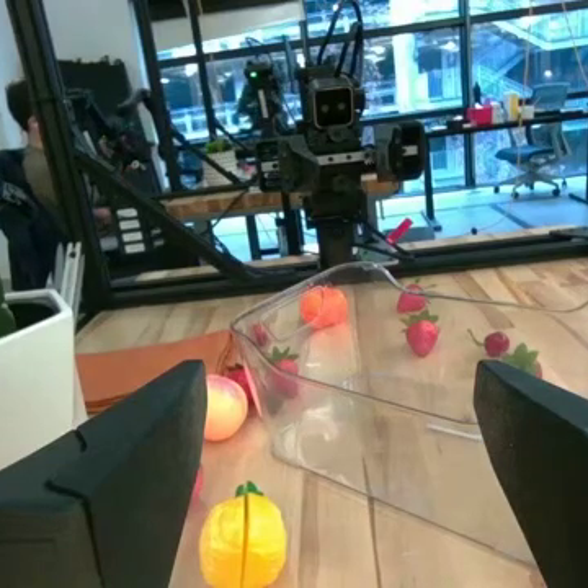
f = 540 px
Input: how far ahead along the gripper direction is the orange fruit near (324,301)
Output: 14.8 in.
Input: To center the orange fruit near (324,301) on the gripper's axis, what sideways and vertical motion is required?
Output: Right by 0.3 in / down by 5.1 in.
